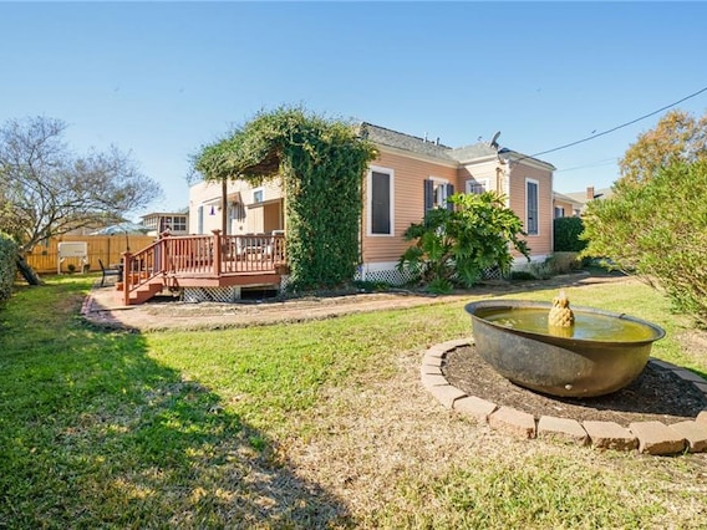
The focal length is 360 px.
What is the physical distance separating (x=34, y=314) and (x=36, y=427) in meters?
6.03

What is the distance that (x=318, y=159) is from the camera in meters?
8.75

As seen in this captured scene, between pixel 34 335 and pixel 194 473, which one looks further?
pixel 34 335

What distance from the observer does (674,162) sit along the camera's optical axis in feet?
15.4

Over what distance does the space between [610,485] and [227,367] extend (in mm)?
3450

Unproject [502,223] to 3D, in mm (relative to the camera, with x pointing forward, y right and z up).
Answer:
(9540, 4014, 1125)

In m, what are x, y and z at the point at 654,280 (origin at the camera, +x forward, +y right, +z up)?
(5.68, 4.89, -0.25)

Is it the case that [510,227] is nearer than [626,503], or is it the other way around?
[626,503]

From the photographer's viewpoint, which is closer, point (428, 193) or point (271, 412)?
point (271, 412)

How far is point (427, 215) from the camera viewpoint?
407 inches

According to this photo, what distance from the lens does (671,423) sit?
2591mm

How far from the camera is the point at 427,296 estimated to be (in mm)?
8914

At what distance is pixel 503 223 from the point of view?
9523mm

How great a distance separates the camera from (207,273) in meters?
8.19

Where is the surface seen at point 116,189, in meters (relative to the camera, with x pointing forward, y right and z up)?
(15.09, -9.74, 3.10)

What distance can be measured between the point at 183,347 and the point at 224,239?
4.03 metres

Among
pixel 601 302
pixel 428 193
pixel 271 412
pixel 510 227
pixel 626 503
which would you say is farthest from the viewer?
pixel 428 193

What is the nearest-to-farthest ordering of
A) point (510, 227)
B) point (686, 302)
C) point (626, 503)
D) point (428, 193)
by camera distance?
point (626, 503) → point (686, 302) → point (510, 227) → point (428, 193)

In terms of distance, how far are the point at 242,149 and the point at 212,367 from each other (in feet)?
20.4

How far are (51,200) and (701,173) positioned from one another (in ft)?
59.6

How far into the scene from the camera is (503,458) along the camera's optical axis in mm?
2271

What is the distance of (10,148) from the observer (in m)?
13.0

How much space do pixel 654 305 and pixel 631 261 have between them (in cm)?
313
